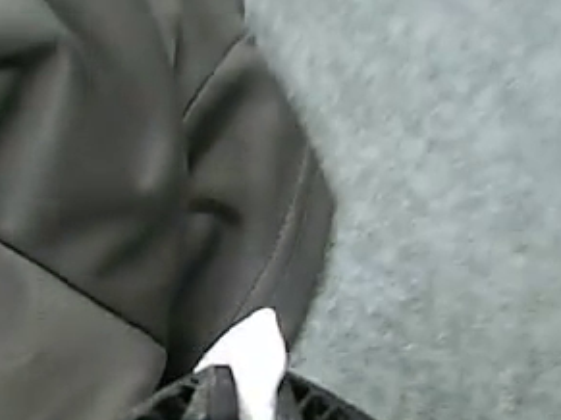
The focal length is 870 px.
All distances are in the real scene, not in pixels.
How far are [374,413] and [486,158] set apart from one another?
0.319 feet

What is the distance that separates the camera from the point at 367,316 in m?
0.275

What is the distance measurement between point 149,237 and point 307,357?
0.076 m

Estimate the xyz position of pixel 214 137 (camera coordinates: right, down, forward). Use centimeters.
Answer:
(-1.9, -2.1, 25.5)

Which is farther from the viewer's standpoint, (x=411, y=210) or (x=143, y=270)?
(x=411, y=210)

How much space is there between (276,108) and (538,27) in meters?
0.116

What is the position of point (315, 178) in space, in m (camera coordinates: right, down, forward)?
(0.011, -0.010, 0.275)

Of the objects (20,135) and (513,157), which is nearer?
(20,135)

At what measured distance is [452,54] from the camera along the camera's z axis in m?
0.313

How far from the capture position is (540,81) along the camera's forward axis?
0.316 meters

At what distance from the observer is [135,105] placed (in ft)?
0.686

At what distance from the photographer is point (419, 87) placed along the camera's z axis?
0.306m

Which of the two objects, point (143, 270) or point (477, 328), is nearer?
point (143, 270)

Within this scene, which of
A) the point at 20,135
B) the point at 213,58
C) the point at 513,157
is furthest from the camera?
the point at 513,157

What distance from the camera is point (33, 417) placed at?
220 mm

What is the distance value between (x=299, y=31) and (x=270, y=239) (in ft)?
0.260

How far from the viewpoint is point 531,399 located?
0.277 metres

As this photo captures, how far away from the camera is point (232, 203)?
0.260m

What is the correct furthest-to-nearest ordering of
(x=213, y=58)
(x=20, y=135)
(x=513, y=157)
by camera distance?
(x=513, y=157) > (x=213, y=58) > (x=20, y=135)

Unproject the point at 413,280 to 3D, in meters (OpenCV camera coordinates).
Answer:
(0.043, 0.023, 0.283)

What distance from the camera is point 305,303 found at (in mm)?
272

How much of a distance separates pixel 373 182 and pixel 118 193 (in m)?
0.109

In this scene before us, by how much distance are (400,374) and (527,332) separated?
0.046 meters
